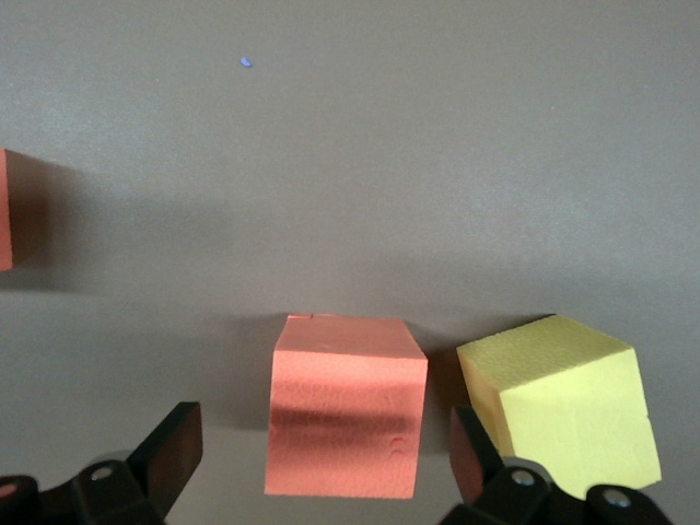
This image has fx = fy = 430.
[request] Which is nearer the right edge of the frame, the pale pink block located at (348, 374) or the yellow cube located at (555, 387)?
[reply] The yellow cube.
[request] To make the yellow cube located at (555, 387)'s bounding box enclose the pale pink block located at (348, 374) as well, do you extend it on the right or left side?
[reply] Left.
